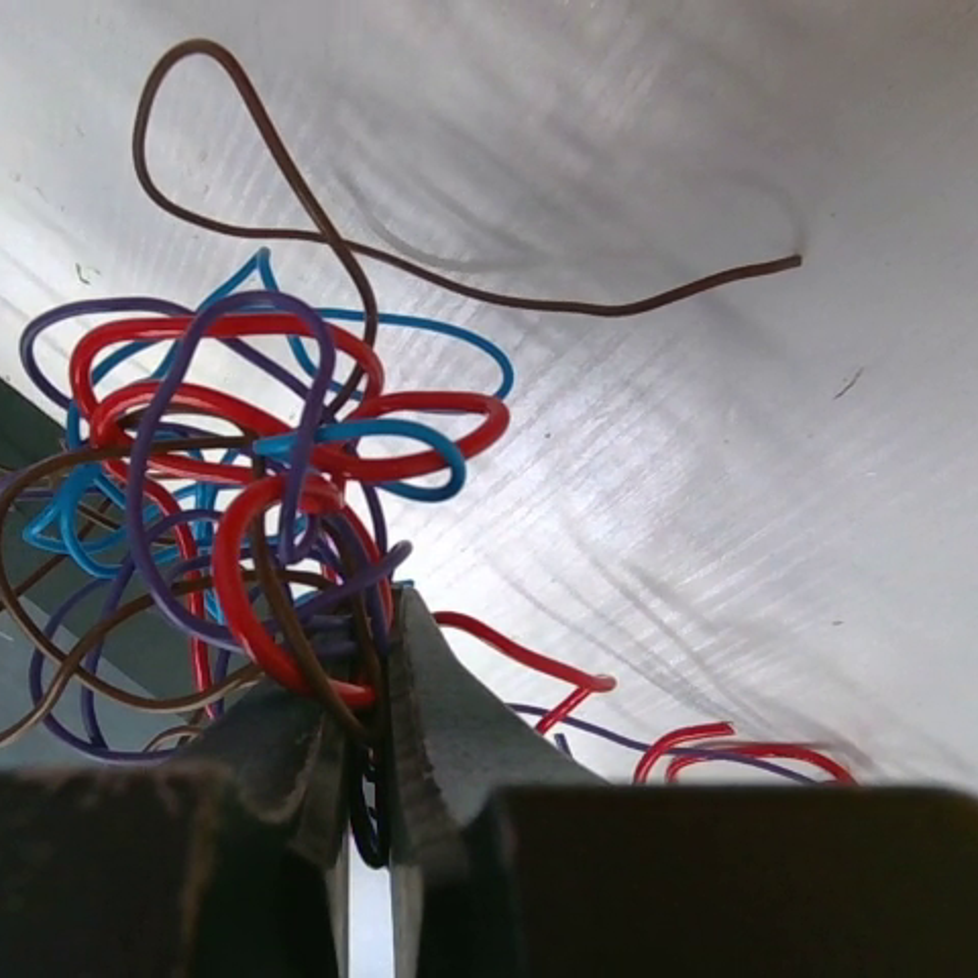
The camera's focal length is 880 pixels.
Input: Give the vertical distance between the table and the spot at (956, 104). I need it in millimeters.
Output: Its height is 0 mm.
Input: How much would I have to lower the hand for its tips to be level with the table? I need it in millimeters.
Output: I'd estimate 58 mm.
